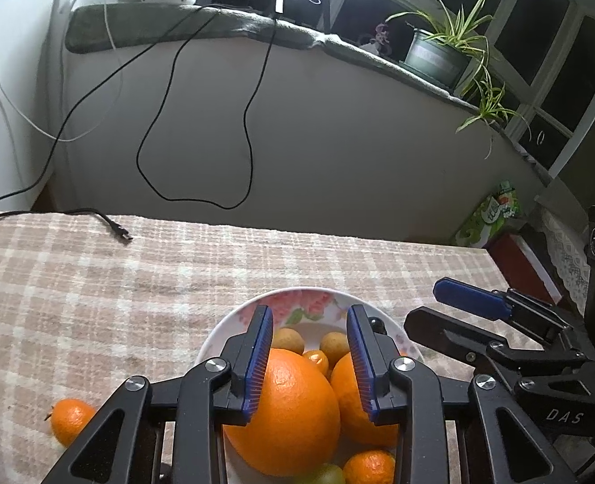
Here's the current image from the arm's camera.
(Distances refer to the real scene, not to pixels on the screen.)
A straight line from the spot at x=487, y=104 to the spot at x=369, y=180 would be 32.3 cm long.
Between the spot at x=421, y=367 and the spot at x=517, y=73, the one lying at greater depth is the spot at x=517, y=73.
The actual distance between the spot at x=168, y=181 and the spot at x=421, y=367 is close to 53.6 cm.
The extra depth of the spot at x=369, y=180 over the spot at x=168, y=181 is 12.4 cm.
The z-distance from the camera to the spot at x=120, y=374 is 14.5 cm.
The segment joining the spot at x=201, y=321 and the spot at x=517, y=73 has a length of 203.8 cm.
Comparing the spot at x=487, y=104 and the spot at x=201, y=321, the smaller distance from the camera belongs to the spot at x=201, y=321.
